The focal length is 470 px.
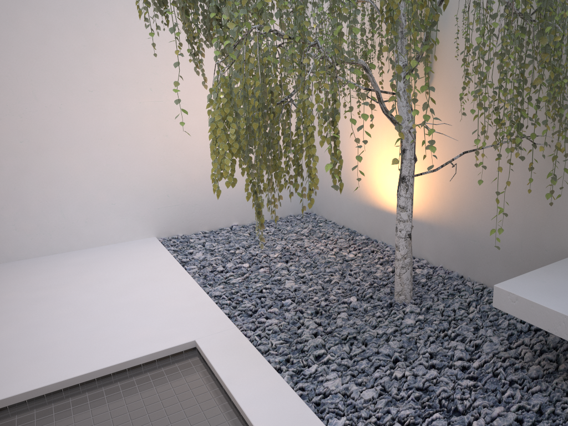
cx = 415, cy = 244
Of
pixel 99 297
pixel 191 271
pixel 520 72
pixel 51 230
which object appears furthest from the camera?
pixel 51 230

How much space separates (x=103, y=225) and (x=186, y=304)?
1658 mm

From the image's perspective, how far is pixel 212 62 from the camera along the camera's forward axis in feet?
13.1

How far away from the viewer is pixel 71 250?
3.71 metres

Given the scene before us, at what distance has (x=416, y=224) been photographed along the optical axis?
11.6 ft

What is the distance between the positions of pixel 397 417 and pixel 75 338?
1.79 meters

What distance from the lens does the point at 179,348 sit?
2.34 metres

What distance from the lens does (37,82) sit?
333 cm

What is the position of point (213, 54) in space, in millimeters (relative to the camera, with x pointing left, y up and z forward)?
(1760, 1630, 3991)

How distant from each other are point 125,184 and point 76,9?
1.29m

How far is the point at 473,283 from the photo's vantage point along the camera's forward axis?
10.2 feet

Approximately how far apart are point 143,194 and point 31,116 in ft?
2.96

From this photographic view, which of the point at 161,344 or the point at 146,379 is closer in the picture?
the point at 146,379

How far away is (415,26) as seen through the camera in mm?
1504

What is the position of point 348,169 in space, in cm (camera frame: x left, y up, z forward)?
(61, 67, 416)

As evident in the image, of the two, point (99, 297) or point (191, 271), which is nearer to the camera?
point (99, 297)

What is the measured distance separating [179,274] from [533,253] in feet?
7.80

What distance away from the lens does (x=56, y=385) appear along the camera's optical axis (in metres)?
2.04

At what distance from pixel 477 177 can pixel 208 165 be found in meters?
2.60

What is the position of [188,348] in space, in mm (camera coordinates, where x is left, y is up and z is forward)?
(1141, -525, 2365)

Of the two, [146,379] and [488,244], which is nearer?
[146,379]

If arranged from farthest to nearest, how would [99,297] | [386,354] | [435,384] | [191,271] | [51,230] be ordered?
[51,230] → [191,271] → [99,297] → [386,354] → [435,384]

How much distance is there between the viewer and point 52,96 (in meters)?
3.41
